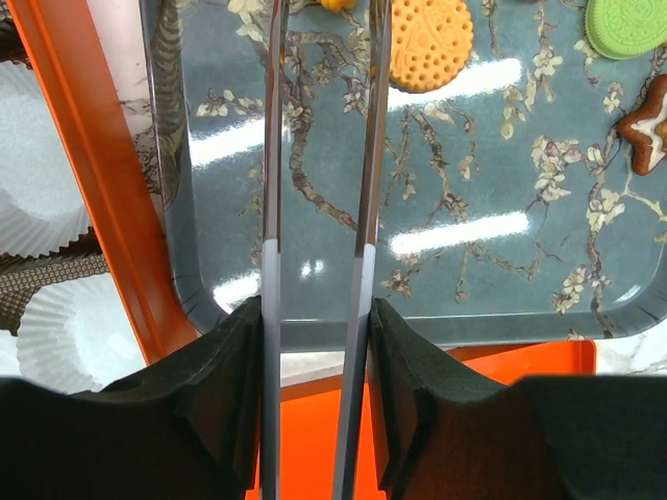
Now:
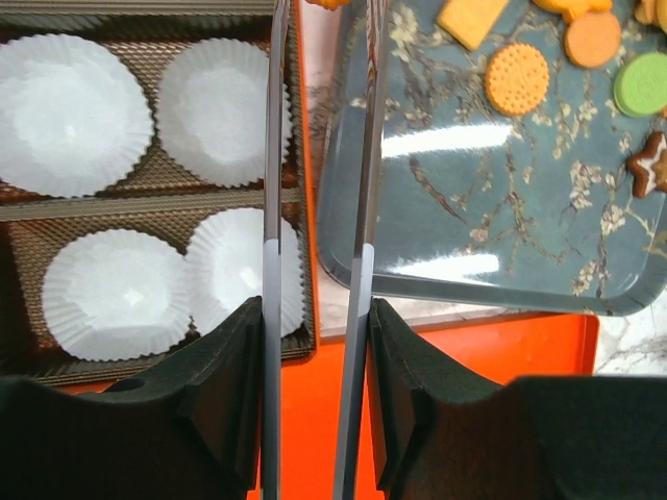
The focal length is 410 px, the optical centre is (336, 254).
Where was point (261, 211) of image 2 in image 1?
[104, 272]
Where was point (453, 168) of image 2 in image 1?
[356, 175]
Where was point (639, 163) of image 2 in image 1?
[635, 126]
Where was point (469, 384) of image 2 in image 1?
on the gripper
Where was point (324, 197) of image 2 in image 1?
[184, 241]
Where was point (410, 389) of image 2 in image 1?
on the gripper
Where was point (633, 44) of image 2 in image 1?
out of view
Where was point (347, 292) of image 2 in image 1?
hidden
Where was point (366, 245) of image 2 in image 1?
moved
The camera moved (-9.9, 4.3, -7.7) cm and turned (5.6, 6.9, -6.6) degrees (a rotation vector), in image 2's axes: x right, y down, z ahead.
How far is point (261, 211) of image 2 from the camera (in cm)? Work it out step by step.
In image 1: (104, 272)
Lens distortion: small
Corrected for the turn = (104, 272) rotated by (-5.6, -6.9, 6.6) degrees = (29, 283)
Disparity in x = 29 − 261 = -232 px
Pixels from centre = 29 − 336 = -307 px
Depth = (focal length × move right − pixels from centre × move ahead) ÷ disparity = (410 × (-9.9) − (-307) × (-7.7)) ÷ (-232) = (-4059 − 2363.9) ÷ (-232) = -6422.9 ÷ (-232) = 27.7 cm
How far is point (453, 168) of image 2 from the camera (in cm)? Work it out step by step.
In image 1: (356, 175)
Lens distortion: small
Corrected for the turn = (356, 175) rotated by (-5.6, -6.9, 6.6) degrees = (313, 216)
Disparity in x = 313 − 453 = -140 px
Pixels from centre = 313 − 336 = -23 px
Depth = (focal length × move right − pixels from centre × move ahead) ÷ disparity = (410 × (-9.9) − (-23) × (-7.7)) ÷ (-140) = (-4059 − 177.1) ÷ (-140) = -4236.1 ÷ (-140) = 30.3 cm
